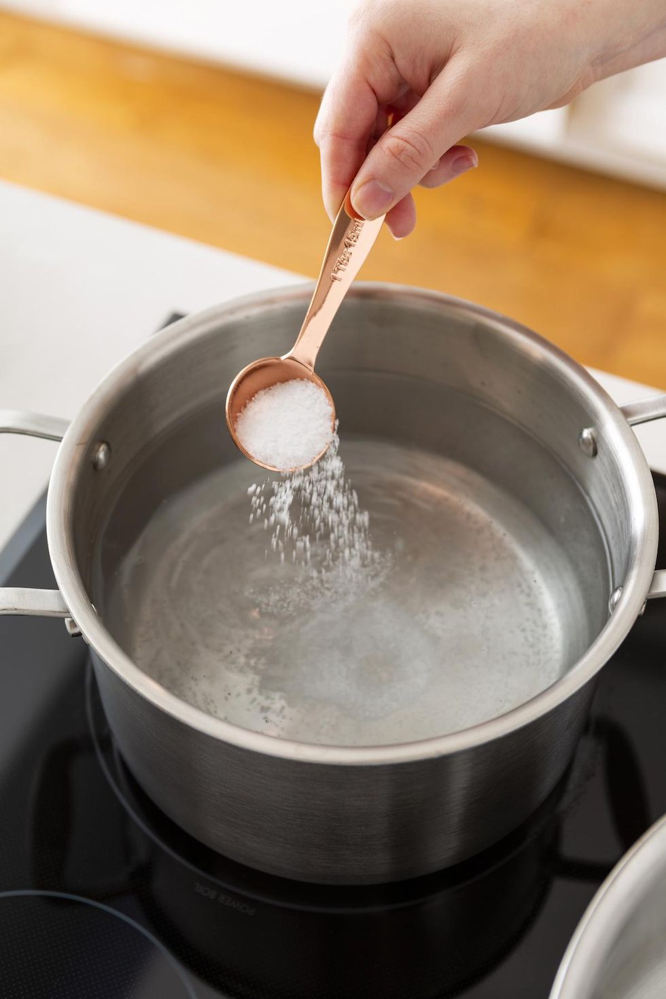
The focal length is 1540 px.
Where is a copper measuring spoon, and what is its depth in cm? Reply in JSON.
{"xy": [314, 321], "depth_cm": 62.3}
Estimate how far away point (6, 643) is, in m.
0.621
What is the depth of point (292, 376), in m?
0.642
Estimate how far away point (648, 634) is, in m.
0.633
